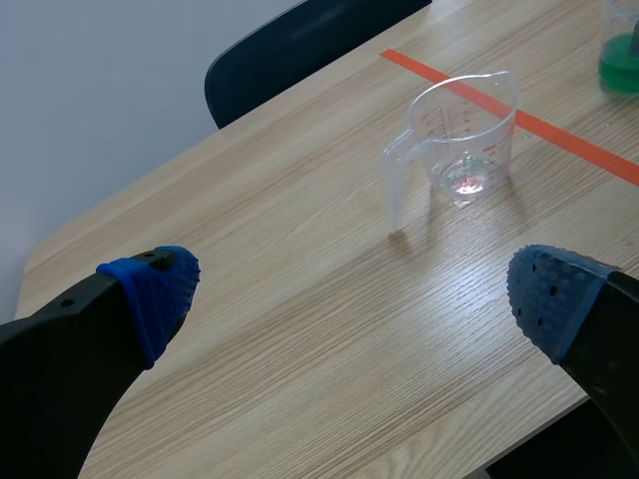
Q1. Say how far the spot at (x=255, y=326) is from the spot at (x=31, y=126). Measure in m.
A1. about 0.525 m

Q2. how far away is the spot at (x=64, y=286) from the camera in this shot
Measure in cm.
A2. about 52.5 cm

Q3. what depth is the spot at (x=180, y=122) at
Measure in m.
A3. about 0.727 m

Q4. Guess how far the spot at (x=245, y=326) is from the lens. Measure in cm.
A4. about 37.9 cm

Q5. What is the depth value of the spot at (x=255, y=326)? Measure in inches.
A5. about 14.8 in

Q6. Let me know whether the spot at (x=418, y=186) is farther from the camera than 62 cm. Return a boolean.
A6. false

